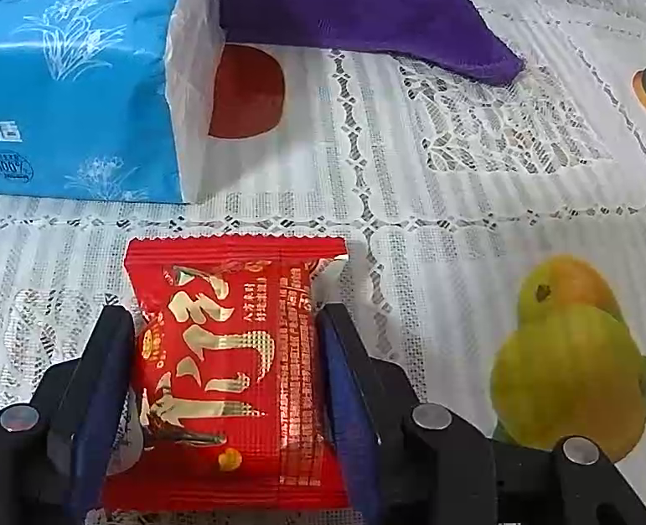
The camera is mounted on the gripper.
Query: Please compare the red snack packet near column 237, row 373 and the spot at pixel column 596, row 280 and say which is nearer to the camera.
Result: Pretty sure it's the red snack packet near column 237, row 373.
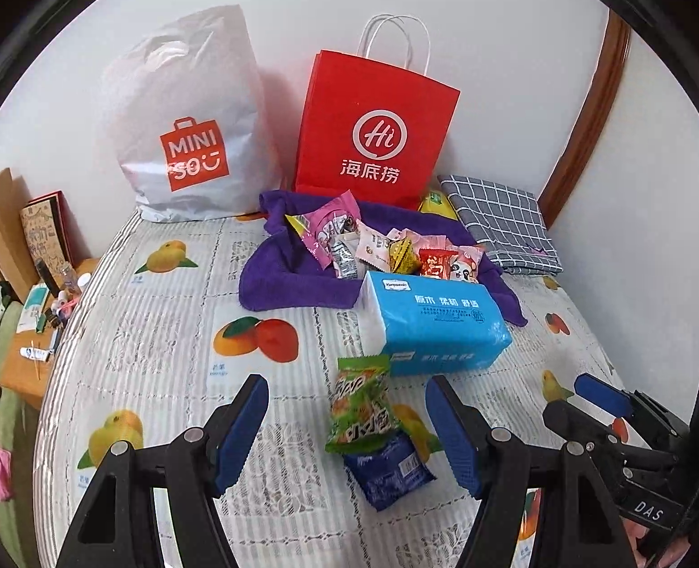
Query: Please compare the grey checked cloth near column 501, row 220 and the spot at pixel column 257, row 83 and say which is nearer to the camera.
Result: Pretty sure it's the spot at pixel column 257, row 83.
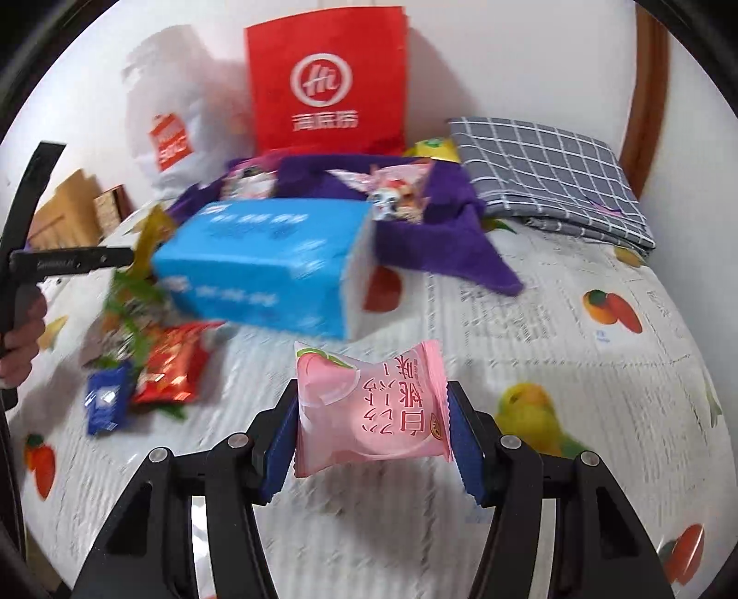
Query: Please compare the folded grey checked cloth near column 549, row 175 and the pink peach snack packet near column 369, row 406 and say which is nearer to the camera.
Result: Pretty sure it's the pink peach snack packet.
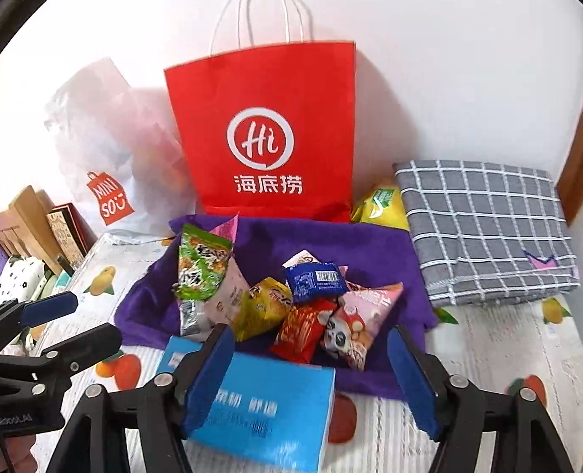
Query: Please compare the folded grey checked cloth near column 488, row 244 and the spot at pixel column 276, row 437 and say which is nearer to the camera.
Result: Pretty sure it's the spot at pixel column 276, row 437.
